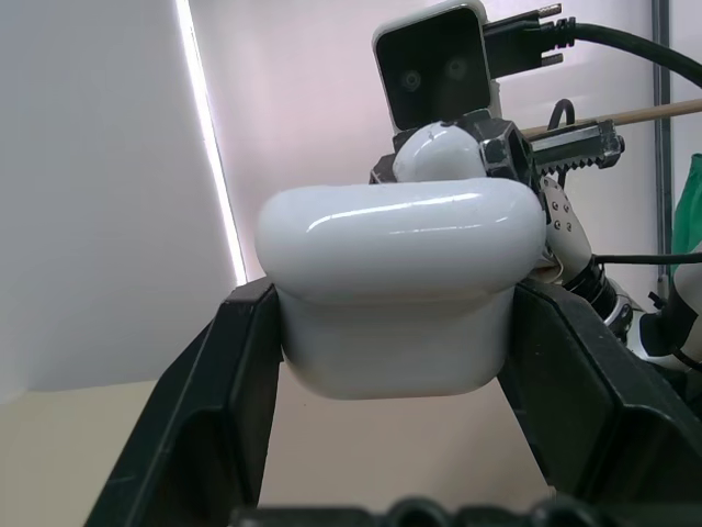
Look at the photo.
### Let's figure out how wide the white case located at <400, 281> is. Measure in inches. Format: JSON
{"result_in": 1.8}

